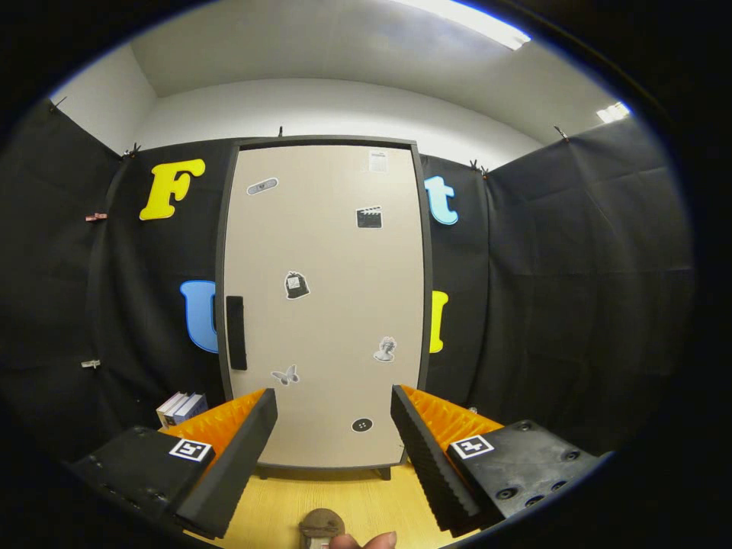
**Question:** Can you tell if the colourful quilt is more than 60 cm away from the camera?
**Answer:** not in view

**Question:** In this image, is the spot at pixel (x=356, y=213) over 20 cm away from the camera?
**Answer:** yes

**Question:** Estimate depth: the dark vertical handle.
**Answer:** approximately 38.8 cm

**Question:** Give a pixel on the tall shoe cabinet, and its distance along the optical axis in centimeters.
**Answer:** (x=329, y=306), 42.8 cm

